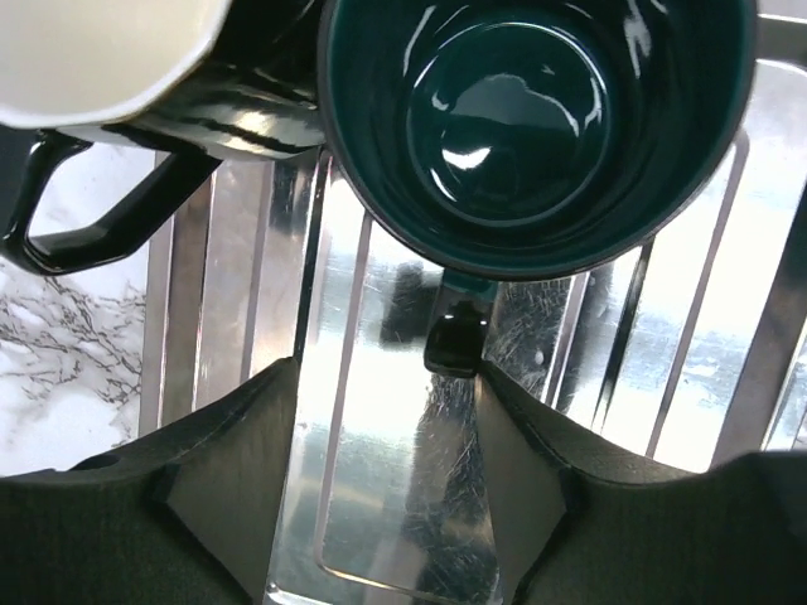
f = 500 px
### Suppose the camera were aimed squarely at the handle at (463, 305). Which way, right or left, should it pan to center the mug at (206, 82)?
left

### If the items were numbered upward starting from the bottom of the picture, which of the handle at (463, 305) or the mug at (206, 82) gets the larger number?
the mug

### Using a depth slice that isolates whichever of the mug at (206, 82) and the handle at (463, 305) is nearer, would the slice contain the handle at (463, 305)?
no

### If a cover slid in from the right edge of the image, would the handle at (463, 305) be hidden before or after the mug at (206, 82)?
before

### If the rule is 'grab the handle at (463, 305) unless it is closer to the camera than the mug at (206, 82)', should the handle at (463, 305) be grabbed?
yes

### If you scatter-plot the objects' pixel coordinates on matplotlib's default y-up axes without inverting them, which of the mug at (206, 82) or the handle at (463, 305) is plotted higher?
the handle

